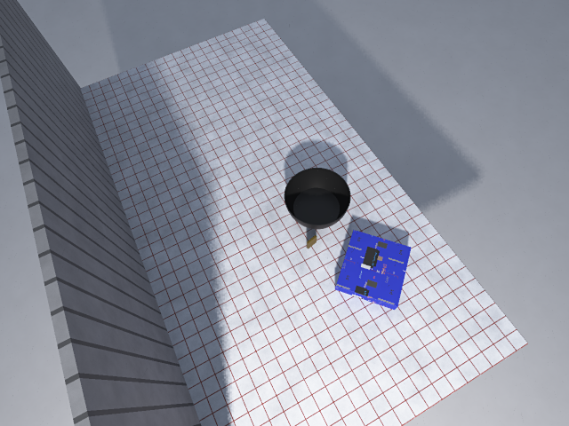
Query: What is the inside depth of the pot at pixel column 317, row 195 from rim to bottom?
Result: 8.5 cm
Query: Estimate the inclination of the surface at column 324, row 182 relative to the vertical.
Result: 22 deg
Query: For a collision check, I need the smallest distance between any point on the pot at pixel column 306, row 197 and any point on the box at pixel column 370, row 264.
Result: 5.2 cm
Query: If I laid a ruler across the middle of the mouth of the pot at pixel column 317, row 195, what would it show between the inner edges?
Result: 20.8 cm
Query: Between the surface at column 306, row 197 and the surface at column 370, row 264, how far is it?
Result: 32.1 cm
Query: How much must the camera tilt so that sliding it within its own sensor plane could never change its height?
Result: 27 deg
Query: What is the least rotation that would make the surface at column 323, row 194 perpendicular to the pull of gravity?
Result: 1 deg
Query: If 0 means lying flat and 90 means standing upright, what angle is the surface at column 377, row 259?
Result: 0 deg
